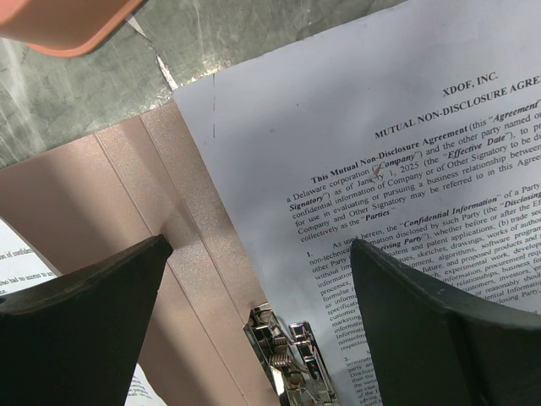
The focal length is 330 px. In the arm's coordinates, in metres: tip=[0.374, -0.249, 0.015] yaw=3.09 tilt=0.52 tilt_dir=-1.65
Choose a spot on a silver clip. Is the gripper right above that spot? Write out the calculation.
Silver clip: pixel (290, 359)
Spot straight below the gripper: (256, 243)
Gap right in the image: about 0.017 m
Gap up in the image: about -0.067 m
Image right, in the arm's axes = (cos(yaw), sin(yaw)) = (cos(3.09), sin(3.09)) = (-0.999, 0.052)
Image up, in the arm's axes = (-sin(yaw), cos(yaw)) = (-0.052, -0.999)
Move = gap right * image right + gap up * image up = 0.017 * (-0.999, 0.052) + (-0.067) * (-0.052, -0.999) = (-0.013, 0.068) m
Goal = tip + move = (0.374, -0.249) + (-0.013, 0.068) = (0.361, -0.181) m
Distance to move = sqrt((-0.013)^2 + 0.068^2) = 0.069 m
Lined up (within 0.02 m)? 0.069 >= 0.02, so no
